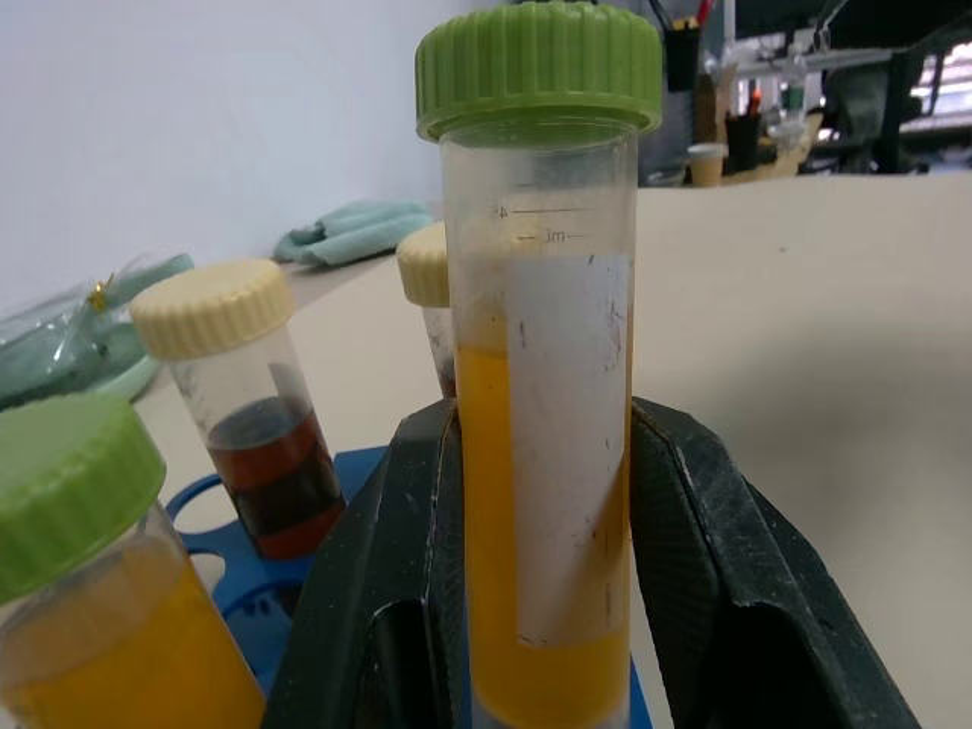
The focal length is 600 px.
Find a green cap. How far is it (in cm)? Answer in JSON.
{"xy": [504, 61], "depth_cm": 6.8}
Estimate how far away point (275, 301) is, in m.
0.13
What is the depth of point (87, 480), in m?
0.07
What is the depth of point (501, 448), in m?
0.08
